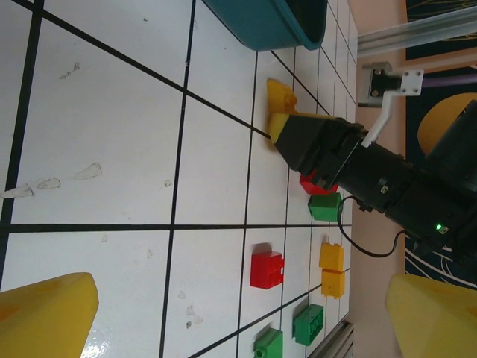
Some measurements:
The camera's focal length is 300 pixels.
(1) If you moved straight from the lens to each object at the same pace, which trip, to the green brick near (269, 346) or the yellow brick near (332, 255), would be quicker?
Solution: The green brick.
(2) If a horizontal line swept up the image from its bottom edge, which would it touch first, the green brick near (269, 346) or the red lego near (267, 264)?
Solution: The green brick.
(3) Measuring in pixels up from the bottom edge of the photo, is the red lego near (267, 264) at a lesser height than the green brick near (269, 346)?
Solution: No.
